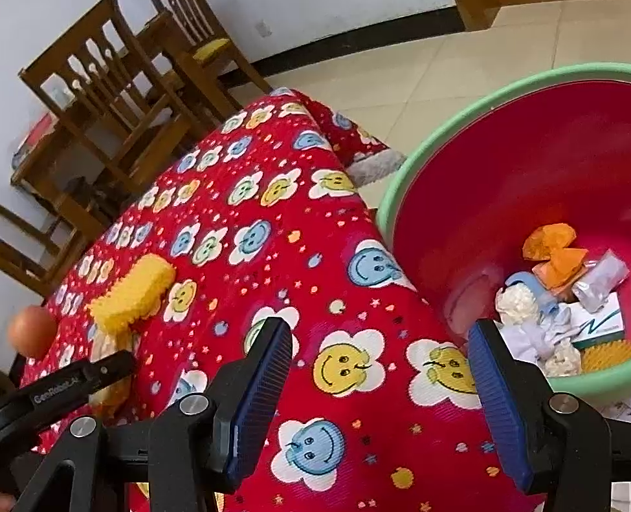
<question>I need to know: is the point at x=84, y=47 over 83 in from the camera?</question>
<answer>no</answer>
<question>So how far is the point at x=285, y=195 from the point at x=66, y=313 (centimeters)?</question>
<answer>38.1</answer>
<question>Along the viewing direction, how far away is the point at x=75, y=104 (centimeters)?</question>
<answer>103.8</answer>
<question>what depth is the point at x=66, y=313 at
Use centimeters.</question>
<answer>46.1</answer>
